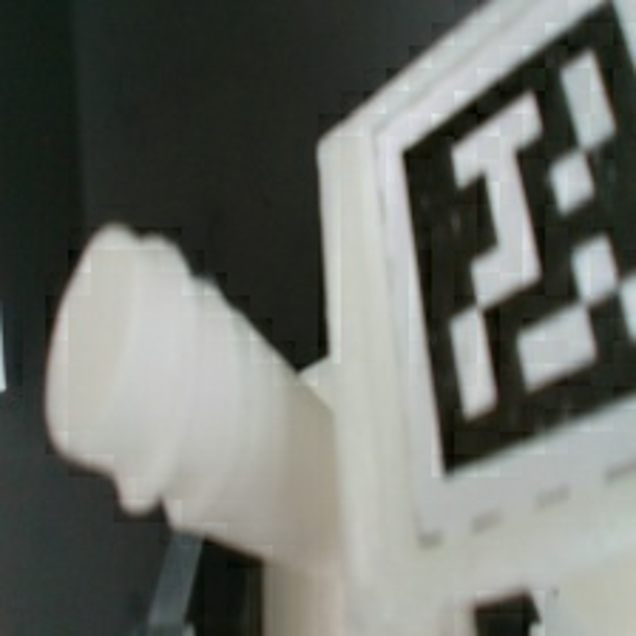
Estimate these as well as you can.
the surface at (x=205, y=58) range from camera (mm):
170
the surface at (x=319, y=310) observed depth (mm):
168
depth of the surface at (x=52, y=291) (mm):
169
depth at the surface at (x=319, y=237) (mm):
168
